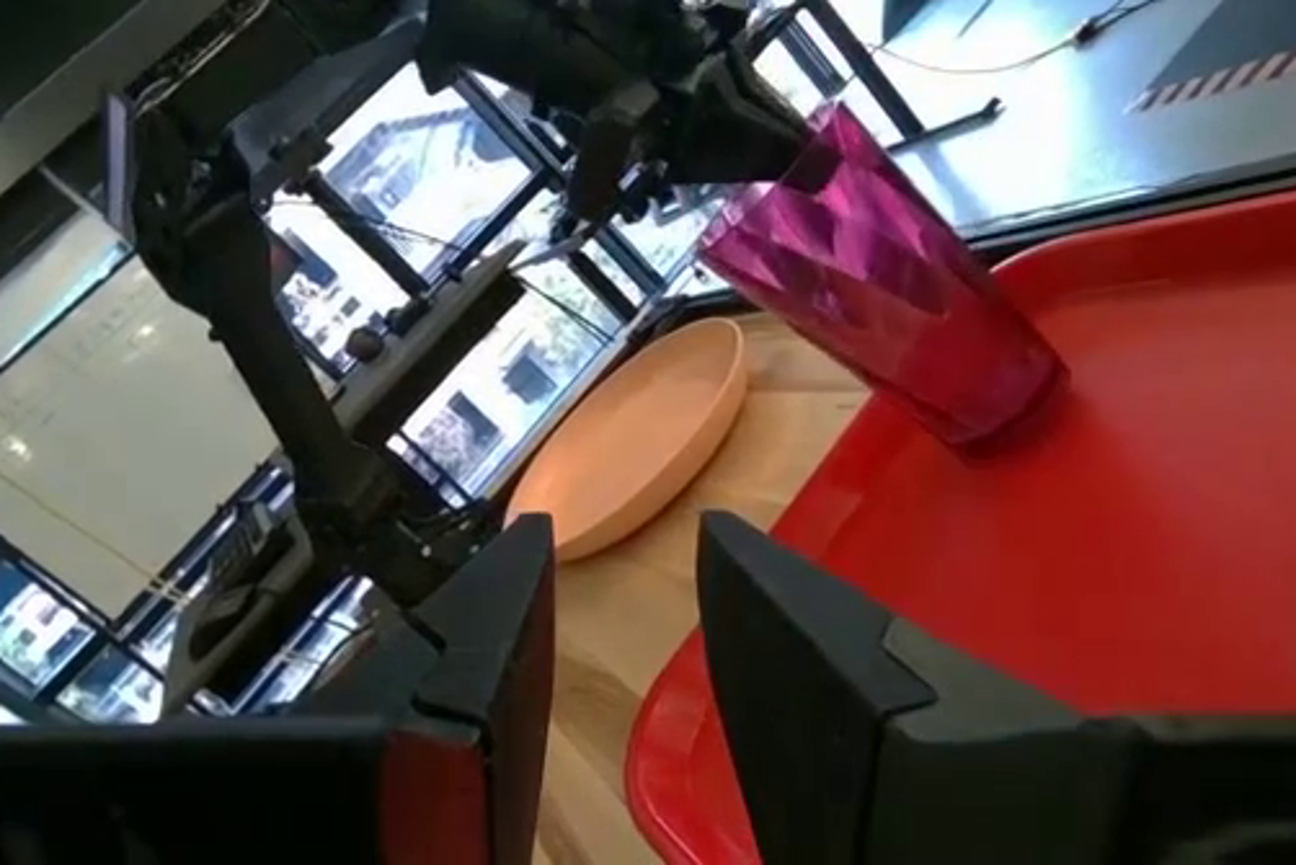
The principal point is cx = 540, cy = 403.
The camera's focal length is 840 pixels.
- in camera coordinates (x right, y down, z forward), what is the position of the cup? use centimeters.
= (11.7, -5.8, 33.6)
